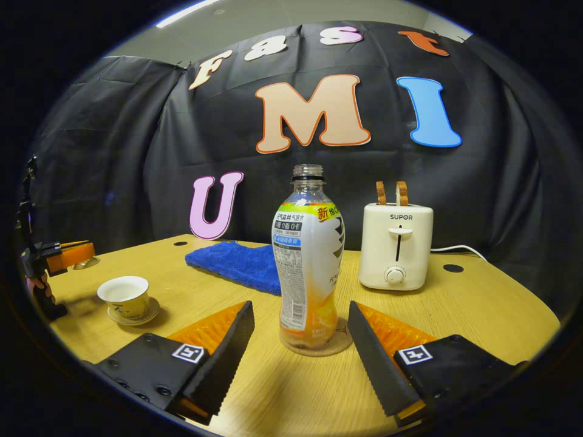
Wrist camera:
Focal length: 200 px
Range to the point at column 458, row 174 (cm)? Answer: Approximately 40.8 cm
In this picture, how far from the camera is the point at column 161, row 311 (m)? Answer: Approximately 0.240 m
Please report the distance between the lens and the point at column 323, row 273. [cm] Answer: Approximately 15.5 cm
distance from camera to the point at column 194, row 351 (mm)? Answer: Approximately 62 mm
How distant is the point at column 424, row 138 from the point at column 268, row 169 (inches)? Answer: Approximately 20.9 in
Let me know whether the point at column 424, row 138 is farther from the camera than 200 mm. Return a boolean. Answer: True
